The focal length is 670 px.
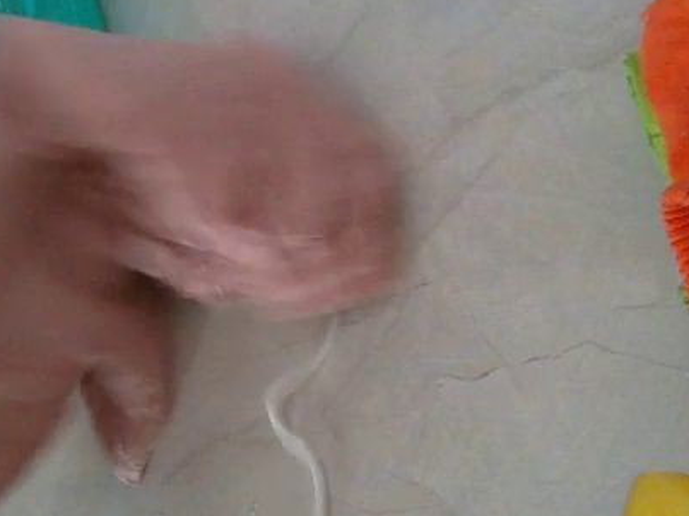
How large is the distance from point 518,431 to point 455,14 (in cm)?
20.9

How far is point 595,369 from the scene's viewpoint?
0.265 meters

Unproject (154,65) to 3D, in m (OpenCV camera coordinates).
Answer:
(-0.093, -0.094, 0.320)

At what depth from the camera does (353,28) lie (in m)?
0.405

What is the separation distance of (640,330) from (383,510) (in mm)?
138

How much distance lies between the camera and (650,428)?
248 mm

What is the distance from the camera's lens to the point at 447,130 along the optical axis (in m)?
0.339

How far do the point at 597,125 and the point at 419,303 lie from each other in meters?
0.109

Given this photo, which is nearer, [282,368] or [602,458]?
[602,458]

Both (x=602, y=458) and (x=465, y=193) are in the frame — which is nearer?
(x=602, y=458)

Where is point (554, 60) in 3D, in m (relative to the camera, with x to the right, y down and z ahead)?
(0.092, -0.088, 0.308)

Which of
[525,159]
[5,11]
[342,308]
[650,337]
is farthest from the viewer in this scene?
[5,11]

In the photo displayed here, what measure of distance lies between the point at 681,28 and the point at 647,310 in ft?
0.325

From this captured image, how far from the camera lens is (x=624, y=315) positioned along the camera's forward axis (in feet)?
0.863

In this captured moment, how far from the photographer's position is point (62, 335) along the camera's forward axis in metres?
0.353

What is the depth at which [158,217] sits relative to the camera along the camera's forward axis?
0.341 meters

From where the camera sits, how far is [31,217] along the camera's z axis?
324 millimetres

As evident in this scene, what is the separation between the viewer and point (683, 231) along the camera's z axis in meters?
0.187

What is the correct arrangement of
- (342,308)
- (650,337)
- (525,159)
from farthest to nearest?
(342,308), (525,159), (650,337)

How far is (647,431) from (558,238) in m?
0.082

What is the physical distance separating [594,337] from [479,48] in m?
0.153

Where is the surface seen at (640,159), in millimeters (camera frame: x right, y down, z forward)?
(114, -38, 273)

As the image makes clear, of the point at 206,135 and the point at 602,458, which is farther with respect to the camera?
the point at 206,135
